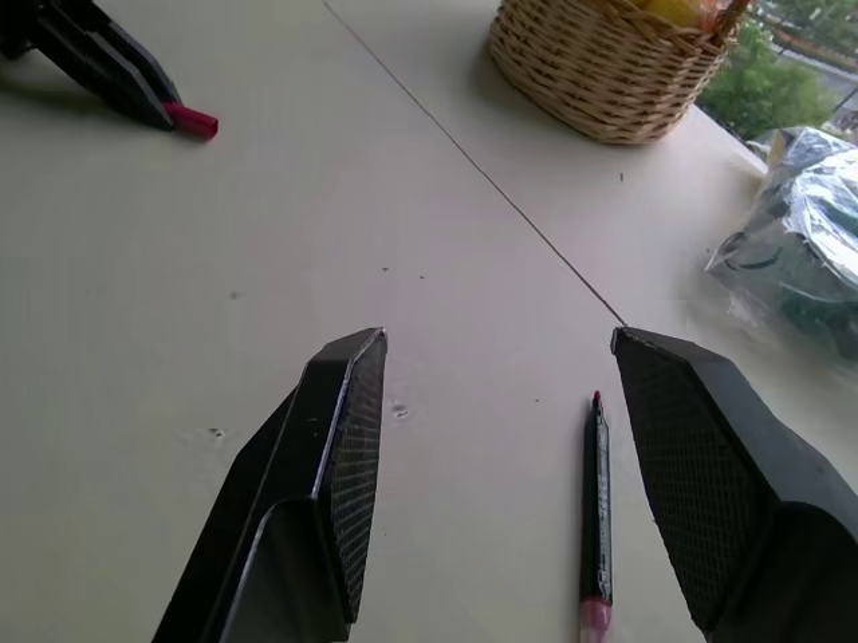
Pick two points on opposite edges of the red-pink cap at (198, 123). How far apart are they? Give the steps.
Real span ≈ 3.0 cm
Endpoints: (166, 111), (216, 131)
Span in the image = √((216 - 166)² + (131 - 111)²) = 54 px
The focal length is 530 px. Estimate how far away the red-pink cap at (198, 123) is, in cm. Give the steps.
Distance = focal length · real span / span in the image = 530 · 3.0 / 54 = 29.4 cm
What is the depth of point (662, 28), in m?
0.395
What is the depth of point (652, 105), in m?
0.438
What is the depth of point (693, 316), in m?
0.376
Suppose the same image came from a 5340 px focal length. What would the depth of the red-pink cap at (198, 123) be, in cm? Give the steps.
Distance = focal length · real span / span in the image = 5340 · 3.0 / 54 = 296.7 cm
